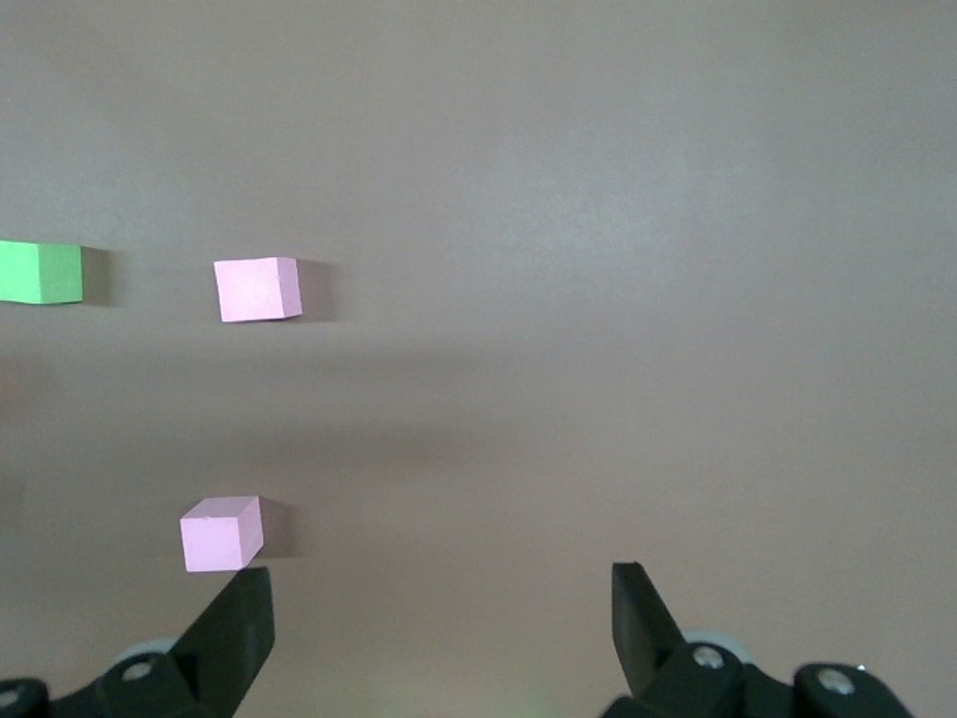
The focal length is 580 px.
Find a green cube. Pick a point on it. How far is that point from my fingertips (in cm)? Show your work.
Where the fingertips would meet: pixel (444, 572), depth ≈ 16.4 cm
Green cube: pixel (42, 272), depth ≈ 56.0 cm
Forward = object depth - fingertip depth = 56.0 - 16.4 = 39.6 cm
Right of the fingertips ≈ -41.9 cm
Down from the fingertips ≈ -14.6 cm
Straight-line distance = √(forward² + right² + down²) = √(39.6² + (-41.9)² + (-14.6)²) = 59.5 cm
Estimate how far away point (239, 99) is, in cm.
59.4
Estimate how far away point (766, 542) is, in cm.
64.7
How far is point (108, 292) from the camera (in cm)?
62.8
